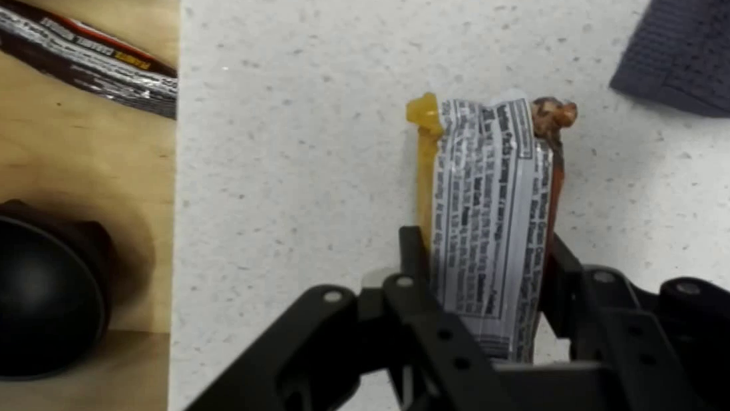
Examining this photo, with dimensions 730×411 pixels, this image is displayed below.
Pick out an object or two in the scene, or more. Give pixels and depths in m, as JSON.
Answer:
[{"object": "snack bar", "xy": [490, 184], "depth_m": 0.136}, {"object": "black bowl", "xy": [24, 290], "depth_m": 0.354}, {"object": "dark-wrapped bar", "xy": [84, 60], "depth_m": 0.288}]

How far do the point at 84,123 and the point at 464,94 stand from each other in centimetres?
26.4

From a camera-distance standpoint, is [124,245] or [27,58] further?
[124,245]

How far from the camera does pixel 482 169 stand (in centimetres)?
13.6

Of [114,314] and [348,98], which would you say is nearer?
[348,98]

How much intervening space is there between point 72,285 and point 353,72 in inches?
11.37

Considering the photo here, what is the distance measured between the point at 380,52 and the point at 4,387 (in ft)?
1.072

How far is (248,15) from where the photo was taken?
16.9 centimetres

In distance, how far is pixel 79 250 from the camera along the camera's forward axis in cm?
30.1

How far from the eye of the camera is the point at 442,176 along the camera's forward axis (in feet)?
0.456

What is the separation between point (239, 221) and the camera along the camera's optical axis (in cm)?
19.8

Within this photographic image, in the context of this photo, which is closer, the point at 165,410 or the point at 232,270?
the point at 232,270

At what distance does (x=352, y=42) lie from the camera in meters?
0.175

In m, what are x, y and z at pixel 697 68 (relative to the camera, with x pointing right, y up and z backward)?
(0.122, 0.050, -0.172)

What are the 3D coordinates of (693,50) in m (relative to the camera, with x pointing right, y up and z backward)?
(0.119, 0.056, -0.171)

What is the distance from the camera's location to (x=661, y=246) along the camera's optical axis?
0.720 feet

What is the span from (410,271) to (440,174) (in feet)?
0.095

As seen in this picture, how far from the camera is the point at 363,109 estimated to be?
0.184m
